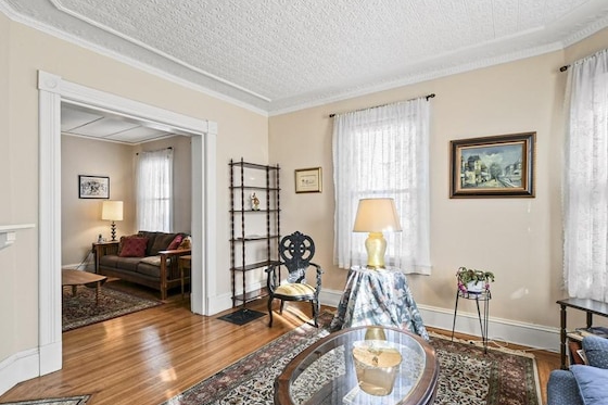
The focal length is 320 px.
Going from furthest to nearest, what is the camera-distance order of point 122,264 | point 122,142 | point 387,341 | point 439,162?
point 122,142, point 122,264, point 439,162, point 387,341

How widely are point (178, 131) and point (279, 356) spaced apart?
2.62 m

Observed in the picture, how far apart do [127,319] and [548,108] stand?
4848mm

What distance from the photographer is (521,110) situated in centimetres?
298

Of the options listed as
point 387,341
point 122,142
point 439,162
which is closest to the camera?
point 387,341

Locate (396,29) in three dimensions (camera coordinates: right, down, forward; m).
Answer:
(0.75, -1.41, 2.60)

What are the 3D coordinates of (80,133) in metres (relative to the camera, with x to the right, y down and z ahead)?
(-4.17, -1.30, 5.78)

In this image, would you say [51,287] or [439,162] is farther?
[439,162]

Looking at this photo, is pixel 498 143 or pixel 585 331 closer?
pixel 585 331

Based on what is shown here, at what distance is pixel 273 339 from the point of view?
3085 millimetres

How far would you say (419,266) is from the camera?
3.42 meters

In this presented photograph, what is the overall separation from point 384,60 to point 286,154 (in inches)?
75.1

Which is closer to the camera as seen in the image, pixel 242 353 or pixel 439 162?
pixel 242 353

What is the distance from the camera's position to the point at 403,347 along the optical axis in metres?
2.02

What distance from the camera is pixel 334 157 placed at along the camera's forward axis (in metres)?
4.02

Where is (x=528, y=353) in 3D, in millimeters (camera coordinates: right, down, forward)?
(1932, 1302, 2788)

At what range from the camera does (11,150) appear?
2.23m

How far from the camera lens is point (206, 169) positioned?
3764 mm

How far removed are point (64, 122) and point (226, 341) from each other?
179 inches

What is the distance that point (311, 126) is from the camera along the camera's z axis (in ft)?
14.2

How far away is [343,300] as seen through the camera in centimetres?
326

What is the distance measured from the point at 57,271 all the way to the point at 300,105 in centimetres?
331

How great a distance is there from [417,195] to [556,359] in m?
1.79
